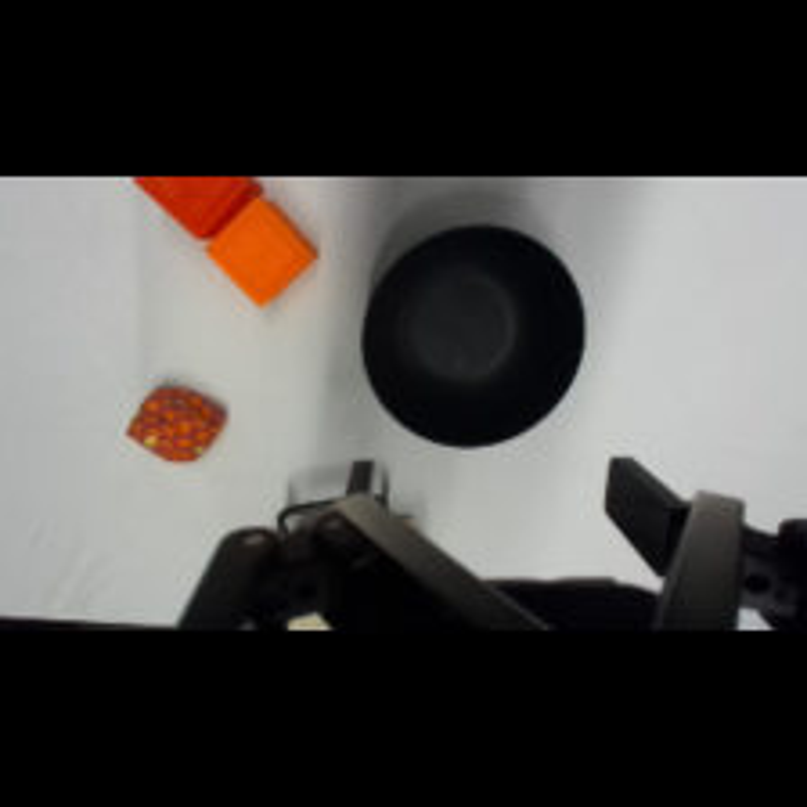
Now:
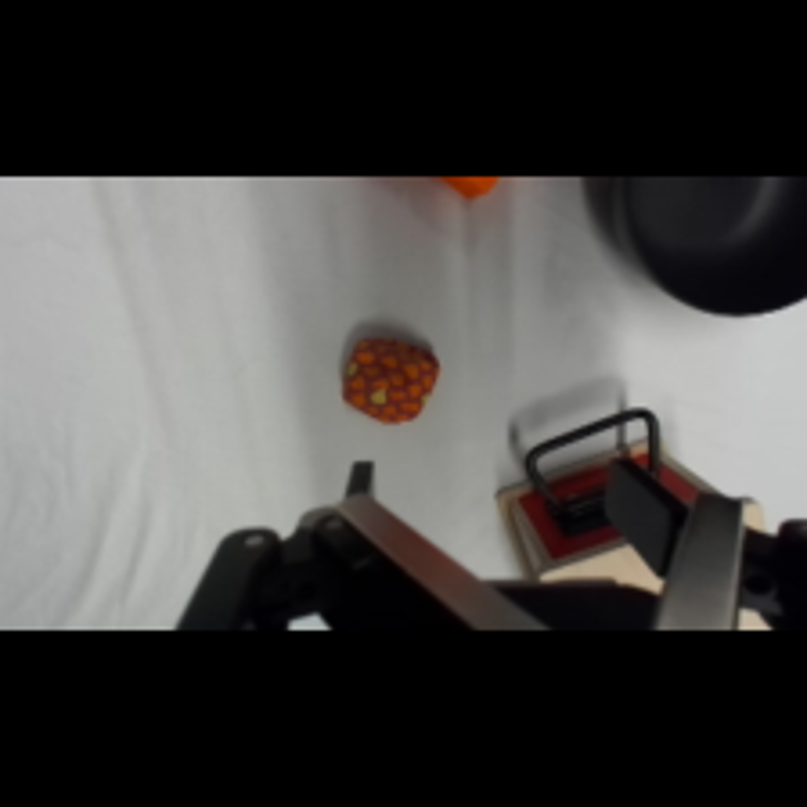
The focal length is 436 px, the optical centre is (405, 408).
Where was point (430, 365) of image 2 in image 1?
[209, 423]
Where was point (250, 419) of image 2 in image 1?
[55, 429]
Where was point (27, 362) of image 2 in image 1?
out of view
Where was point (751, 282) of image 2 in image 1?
[474, 416]
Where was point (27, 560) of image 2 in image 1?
out of view
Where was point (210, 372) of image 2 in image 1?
[23, 383]
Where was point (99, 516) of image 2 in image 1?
out of view
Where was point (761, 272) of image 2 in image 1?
[485, 409]
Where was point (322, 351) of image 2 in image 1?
[129, 387]
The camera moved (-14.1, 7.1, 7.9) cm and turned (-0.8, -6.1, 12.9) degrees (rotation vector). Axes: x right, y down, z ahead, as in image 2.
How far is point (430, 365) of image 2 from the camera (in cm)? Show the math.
Match in image 1: (209, 423)
Lens distortion: small
Corrected for the turn = (209, 423) rotated by (0.8, 6.1, -12.9) degrees = (269, 453)
Disparity in x = 269 − 430 = -161 px
Pixels from centre = 269 − 405 = -136 px
Depth = (focal length × move right − pixels from centre × move ahead) ÷ disparity = (436 × (-14.1) − (-136) × 7.9) ÷ (-161) = (-6147.6 − (-1074.4)) ÷ (-161) = -5073.2 ÷ (-161) = 31.5 cm
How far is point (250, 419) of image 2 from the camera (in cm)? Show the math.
Match in image 1: (55, 429)
Lens distortion: small
Corrected for the turn = (55, 429) rotated by (0.8, 6.1, -12.9) degrees = (137, 489)
Disparity in x = 137 − 250 = -113 px
Pixels from centre = 137 − 405 = -268 px
Depth = (focal length × move right − pixels from centre × move ahead) ÷ disparity = (436 × (-14.1) − (-268) × 7.9) ÷ (-113) = (-6147.6 − (-2117.2)) ÷ (-113) = -4030.4 ÷ (-113) = 35.7 cm
